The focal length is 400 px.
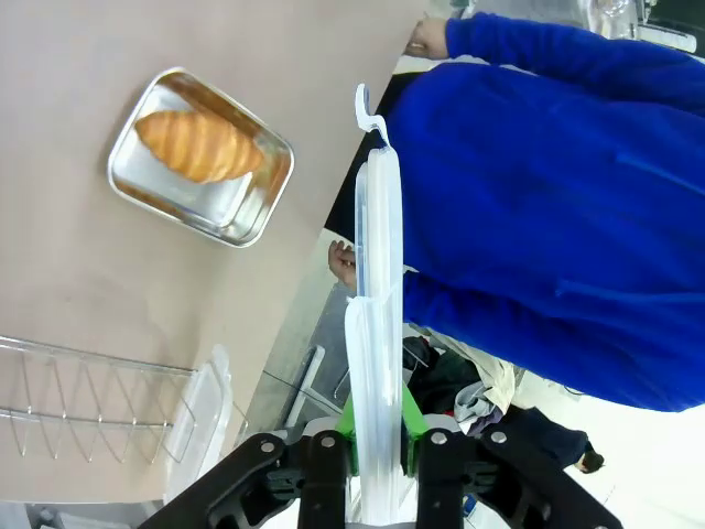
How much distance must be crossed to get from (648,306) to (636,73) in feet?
0.957

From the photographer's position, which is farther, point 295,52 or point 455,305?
point 455,305

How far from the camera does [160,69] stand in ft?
1.077

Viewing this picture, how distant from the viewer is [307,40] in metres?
0.436

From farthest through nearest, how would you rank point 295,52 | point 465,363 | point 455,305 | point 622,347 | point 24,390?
1. point 465,363
2. point 455,305
3. point 295,52
4. point 622,347
5. point 24,390

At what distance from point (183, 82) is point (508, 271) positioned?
404 millimetres

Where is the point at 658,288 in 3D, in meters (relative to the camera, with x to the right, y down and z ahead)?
(0.314, 0.013, 0.328)

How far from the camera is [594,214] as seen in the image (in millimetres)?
370

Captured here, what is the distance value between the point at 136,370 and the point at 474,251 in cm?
43.3

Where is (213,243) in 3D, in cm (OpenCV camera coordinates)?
(-16.3, -3.8, 44.7)

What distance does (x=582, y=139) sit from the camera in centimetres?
37.8

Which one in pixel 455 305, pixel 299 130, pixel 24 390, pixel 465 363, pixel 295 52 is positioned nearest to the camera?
pixel 24 390

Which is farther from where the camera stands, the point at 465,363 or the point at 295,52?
the point at 465,363

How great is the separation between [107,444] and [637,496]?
12.642ft

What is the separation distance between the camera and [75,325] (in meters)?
0.346

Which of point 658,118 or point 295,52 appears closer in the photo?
point 658,118

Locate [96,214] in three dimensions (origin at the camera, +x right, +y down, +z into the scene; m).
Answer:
(-0.251, -0.060, 0.333)

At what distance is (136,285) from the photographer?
389mm

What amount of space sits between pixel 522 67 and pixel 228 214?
17.97 inches

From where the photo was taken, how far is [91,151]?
0.309 metres

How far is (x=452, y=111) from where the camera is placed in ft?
1.618

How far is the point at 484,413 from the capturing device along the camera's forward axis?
6.516ft

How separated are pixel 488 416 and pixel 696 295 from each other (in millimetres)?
1879
